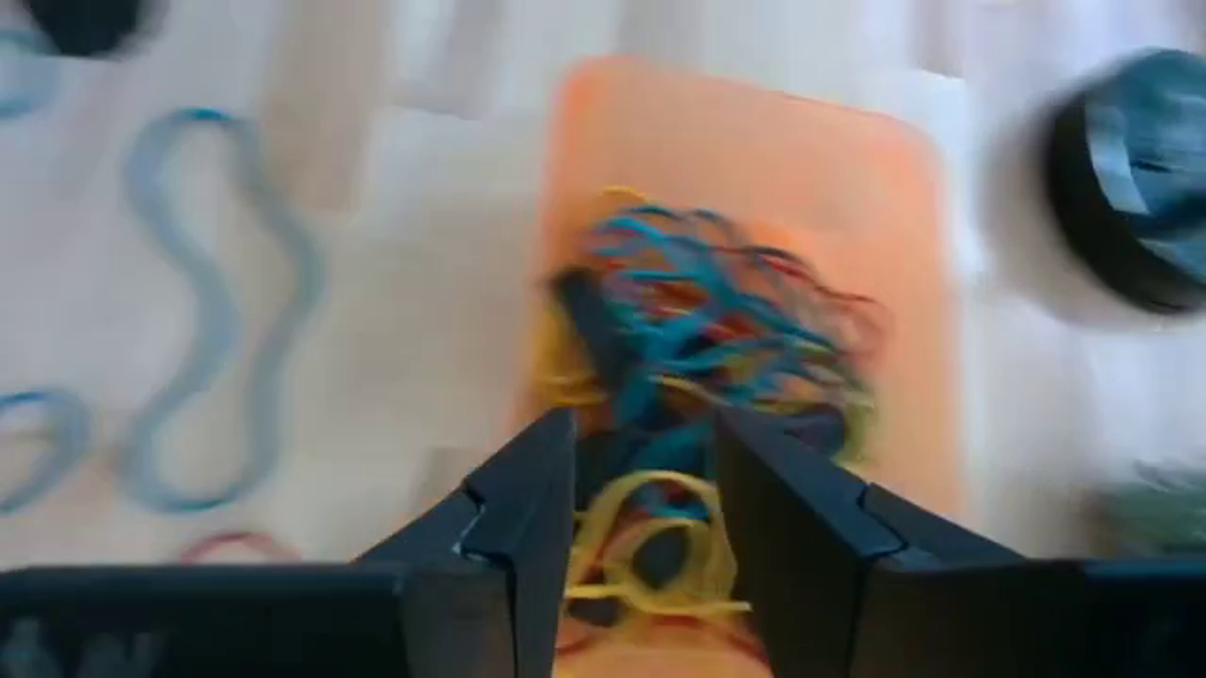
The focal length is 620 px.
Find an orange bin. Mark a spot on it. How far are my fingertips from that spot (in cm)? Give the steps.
Where the fingertips would meet: at (660, 439), depth ≈ 10.9 cm
Orange bin: at (818, 170), depth ≈ 26.9 cm
Forward = object depth - fingertip depth = 26.9 - 10.9 = 16.0 cm
Right of the fingertips ≈ 8.5 cm
Down from the fingertips ≈ -9.1 cm
Total distance = sqrt(forward^2 + right^2 + down^2) = sqrt(16.0^2 + 8.5^2 + (-9.1)^2) = 20.3 cm
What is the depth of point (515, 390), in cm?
22.1
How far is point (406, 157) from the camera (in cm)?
23.6
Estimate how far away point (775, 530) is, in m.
0.081
